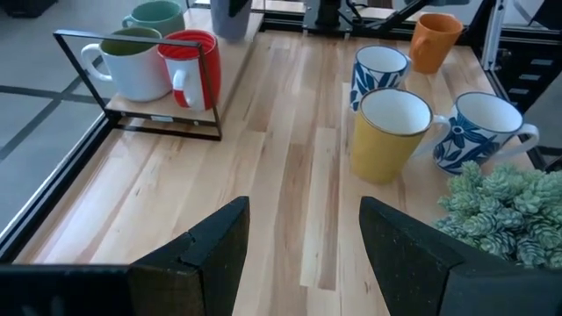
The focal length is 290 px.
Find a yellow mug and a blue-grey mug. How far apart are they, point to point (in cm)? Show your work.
Yellow mug: pixel (395, 118), depth ~ 40.7 cm
Blue-grey mug: pixel (485, 118), depth ~ 41.0 cm
Offset in the image plane ~ 13.3 cm
Depth offset = 41.0 - 40.7 = 0.3 cm
Distance = sqrt(offset in the image plane**2 + depth offset**2) = sqrt(13.3**2 + 0.3**2) = 13.3 cm
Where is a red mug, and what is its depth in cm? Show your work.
Position in the image: (194, 93)
Opposite edges: (185, 30), (197, 110)
Apparent size = sqrt((197 - 185)**2 + (110 - 30)**2) = 81 px
Physical size ~ 12.2 cm
Distance = focal length * physical size / apparent size = 290 * 12.2 / 81 = 43.7 cm
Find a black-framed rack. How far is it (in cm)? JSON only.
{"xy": [116, 114], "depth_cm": 49.3}
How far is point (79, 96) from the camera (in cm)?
188.5
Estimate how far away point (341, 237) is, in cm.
38.3
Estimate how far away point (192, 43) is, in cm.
35.6
